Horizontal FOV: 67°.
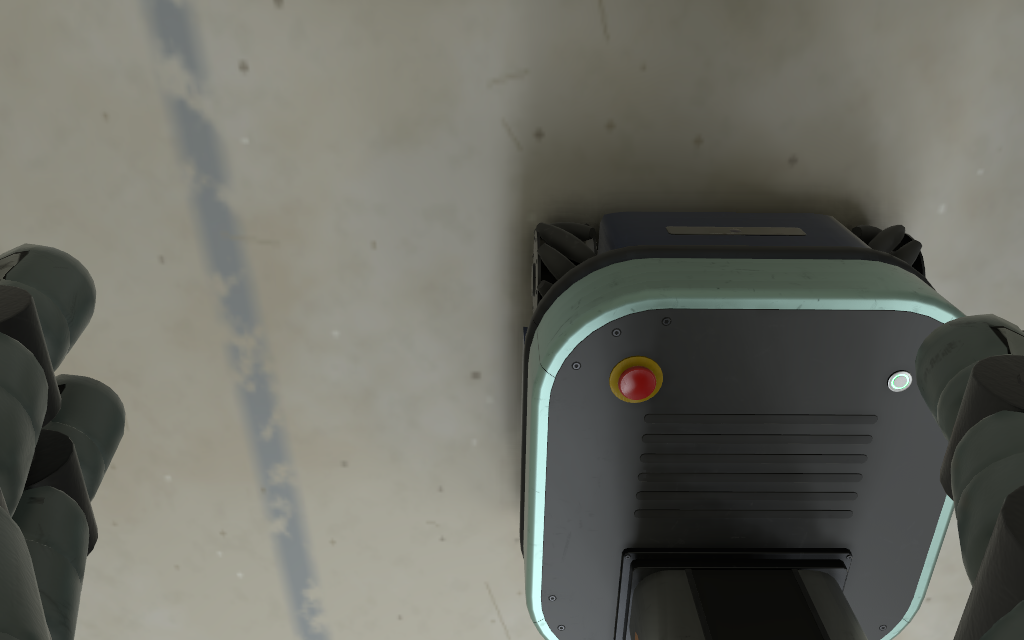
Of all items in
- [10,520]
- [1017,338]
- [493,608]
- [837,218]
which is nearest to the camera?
[10,520]

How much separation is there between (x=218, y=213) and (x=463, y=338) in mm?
317

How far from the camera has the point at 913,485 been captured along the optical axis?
0.745m

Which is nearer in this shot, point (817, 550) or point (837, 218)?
point (817, 550)

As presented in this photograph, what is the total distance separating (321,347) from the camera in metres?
0.954

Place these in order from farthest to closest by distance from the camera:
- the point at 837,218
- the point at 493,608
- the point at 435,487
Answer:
1. the point at 493,608
2. the point at 435,487
3. the point at 837,218

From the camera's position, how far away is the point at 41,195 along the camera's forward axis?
0.866 m

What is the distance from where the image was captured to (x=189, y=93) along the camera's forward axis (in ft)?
2.688

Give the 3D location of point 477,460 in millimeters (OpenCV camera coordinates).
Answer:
(-46, 187, 1031)

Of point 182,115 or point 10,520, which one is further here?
point 182,115

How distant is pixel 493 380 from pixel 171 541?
522mm

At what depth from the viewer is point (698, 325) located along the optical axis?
26.26 inches

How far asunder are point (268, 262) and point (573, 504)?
45.0 cm

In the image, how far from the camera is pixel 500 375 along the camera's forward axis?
3.197ft

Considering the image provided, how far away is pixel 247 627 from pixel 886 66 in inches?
44.39

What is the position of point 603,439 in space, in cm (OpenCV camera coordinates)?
(8.5, 11.1, 71.7)

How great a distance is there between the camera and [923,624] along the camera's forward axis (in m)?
1.174

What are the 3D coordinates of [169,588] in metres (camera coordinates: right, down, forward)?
(-0.497, 0.389, 1.124)

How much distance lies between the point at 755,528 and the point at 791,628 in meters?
0.099

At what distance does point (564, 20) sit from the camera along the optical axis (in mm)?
792

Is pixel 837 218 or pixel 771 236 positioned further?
pixel 837 218

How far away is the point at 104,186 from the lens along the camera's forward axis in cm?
86.2

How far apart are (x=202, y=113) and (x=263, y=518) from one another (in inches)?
21.68
